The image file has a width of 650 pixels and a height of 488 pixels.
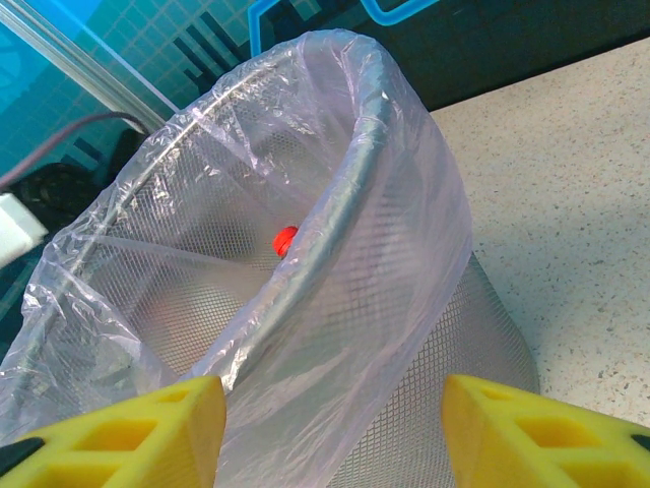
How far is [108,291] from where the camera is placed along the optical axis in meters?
0.286

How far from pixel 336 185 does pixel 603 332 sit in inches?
11.47

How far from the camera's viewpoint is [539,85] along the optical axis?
0.490m

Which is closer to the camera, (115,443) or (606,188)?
(115,443)

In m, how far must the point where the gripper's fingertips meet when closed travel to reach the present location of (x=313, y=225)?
0.047

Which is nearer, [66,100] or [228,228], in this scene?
[228,228]

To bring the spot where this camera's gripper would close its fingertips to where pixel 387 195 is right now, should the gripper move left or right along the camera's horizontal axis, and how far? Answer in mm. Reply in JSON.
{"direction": "right", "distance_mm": 18}

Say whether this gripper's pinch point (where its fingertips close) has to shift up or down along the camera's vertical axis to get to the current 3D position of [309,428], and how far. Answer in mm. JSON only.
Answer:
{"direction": "down", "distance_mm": 22}

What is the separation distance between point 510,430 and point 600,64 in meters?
0.532

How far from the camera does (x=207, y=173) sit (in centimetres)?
32.0

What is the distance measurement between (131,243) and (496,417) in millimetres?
298

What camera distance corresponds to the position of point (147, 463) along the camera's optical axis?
2.24 inches

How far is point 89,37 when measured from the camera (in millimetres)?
706

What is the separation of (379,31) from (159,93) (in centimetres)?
47.0

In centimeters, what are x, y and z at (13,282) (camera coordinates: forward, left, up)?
(66.0, 52.5, -5.7)

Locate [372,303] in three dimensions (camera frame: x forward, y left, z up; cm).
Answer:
(12.9, -1.5, -1.8)

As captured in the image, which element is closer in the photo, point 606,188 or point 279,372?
point 279,372

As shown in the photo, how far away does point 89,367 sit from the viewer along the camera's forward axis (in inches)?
9.76

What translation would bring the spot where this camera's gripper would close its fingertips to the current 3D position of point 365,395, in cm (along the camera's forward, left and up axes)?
(4.2, -1.2, -1.6)

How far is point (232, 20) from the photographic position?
0.590 m

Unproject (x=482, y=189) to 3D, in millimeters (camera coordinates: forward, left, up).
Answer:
(456, -180, 67)

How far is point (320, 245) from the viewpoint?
0.369 ft

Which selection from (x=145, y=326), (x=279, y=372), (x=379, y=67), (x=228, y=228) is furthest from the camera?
(x=228, y=228)

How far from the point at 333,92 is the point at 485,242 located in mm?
260

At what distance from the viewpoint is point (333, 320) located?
0.119 metres

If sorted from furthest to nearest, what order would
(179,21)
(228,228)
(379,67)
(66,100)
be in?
(66,100) → (179,21) → (228,228) → (379,67)

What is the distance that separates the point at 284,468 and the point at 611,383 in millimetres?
271
